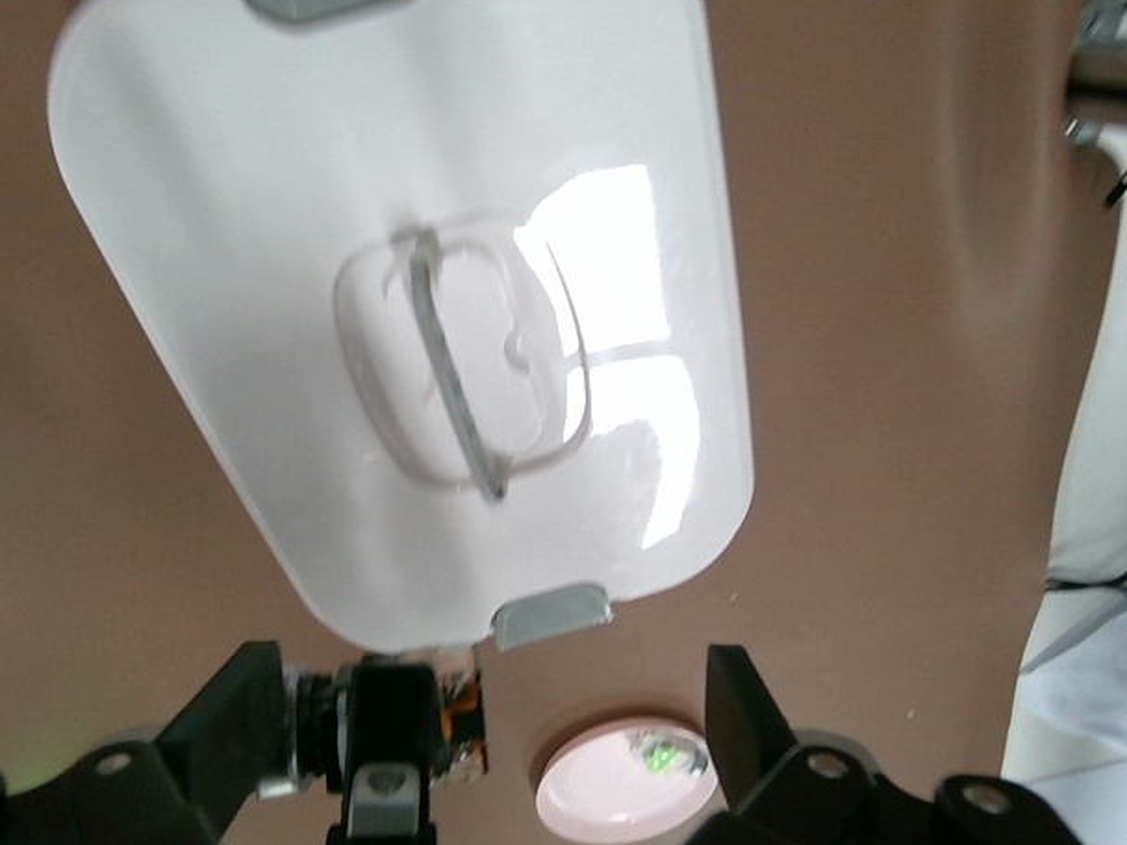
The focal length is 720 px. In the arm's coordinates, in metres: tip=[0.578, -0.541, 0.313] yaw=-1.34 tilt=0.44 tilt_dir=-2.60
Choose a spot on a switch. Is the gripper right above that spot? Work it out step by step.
Switch: at (464, 710)
Where the gripper would land: (462, 406)
Offset right in the image ≈ -0.009 m
Offset up in the image ≈ -0.085 m
Image right, in the arm's axes = (cos(yaw), sin(yaw)) = (cos(-1.34), sin(-1.34)) = (0.229, -0.973)
Image up, in the arm's axes = (-sin(yaw), cos(yaw)) = (0.973, 0.229)
Move = offset right · image right + offset up · image up = -0.009 · (0.229, -0.973) + (-0.085) · (0.973, 0.229) = (-0.085, -0.011) m
New position = tip + move = (0.578, -0.541) + (-0.085, -0.011) = (0.493, -0.552) m
Length of the move = √((-0.085)² + (-0.011)²) = 0.086 m
Lined up (within 0.02 m)? 0.086 ≥ 0.02, so no
